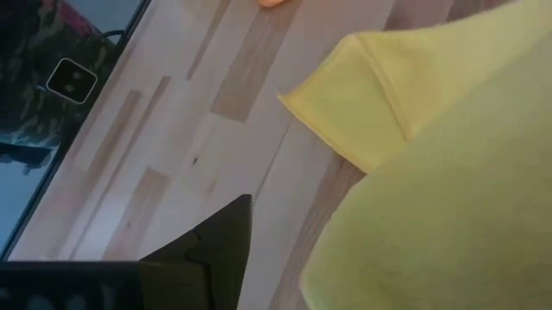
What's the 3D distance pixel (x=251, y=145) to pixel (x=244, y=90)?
5.8 centimeters
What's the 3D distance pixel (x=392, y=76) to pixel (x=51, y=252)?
38.2 centimeters
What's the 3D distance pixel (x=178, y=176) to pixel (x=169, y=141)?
4.3 centimeters
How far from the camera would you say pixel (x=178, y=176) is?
26.6 centimeters
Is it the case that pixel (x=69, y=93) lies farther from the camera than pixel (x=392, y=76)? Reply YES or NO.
YES
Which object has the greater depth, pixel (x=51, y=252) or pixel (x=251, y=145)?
pixel (x=51, y=252)
